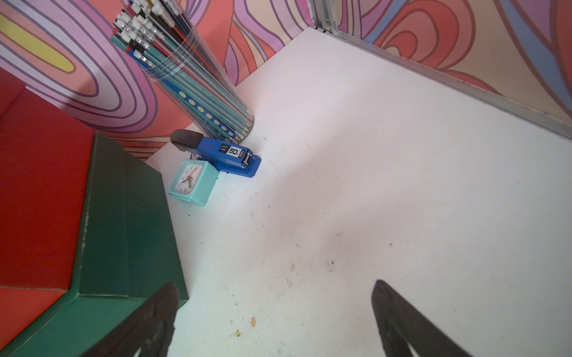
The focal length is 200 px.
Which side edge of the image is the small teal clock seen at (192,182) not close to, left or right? right
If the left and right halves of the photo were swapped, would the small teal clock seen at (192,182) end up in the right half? yes
